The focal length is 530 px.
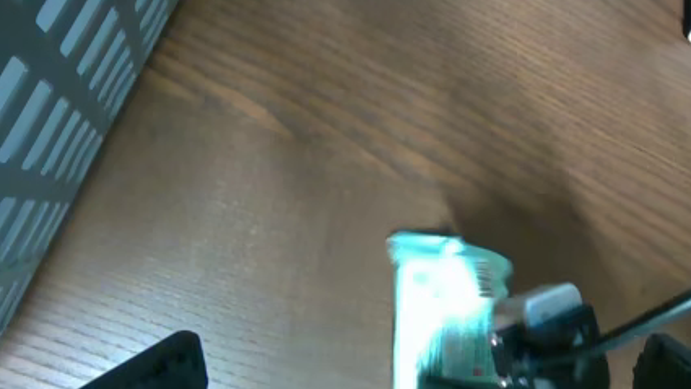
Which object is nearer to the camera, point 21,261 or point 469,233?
point 21,261

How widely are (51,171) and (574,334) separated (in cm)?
23.0

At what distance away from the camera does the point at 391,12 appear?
368mm

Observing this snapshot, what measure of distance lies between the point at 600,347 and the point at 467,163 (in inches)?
6.47

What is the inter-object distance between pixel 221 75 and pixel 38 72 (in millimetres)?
188

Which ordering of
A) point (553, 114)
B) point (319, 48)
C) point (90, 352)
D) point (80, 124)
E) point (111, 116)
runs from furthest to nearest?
point (553, 114), point (319, 48), point (90, 352), point (111, 116), point (80, 124)

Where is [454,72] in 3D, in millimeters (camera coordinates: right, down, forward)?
(79, -88, 373)

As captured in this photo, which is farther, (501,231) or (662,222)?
(662,222)

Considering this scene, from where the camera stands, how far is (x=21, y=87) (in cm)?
15.4

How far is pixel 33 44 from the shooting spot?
0.490 feet

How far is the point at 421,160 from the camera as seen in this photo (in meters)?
0.36

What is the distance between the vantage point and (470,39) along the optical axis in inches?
14.87

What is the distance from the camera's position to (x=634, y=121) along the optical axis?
0.40 metres

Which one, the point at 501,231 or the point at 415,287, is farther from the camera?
the point at 501,231

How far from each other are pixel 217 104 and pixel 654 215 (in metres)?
0.34

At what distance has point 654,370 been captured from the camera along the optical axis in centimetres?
8.4

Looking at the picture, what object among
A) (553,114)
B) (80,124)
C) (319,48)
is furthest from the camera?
(553,114)

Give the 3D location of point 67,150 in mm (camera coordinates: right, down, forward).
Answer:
(-109, -18, 225)

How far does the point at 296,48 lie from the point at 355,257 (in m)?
0.14

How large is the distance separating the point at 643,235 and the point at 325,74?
0.27 meters

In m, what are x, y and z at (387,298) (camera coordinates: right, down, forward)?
(0.029, 0.068, 0.350)

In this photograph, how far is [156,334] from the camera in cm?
32.4

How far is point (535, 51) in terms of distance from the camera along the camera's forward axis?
38.7 centimetres
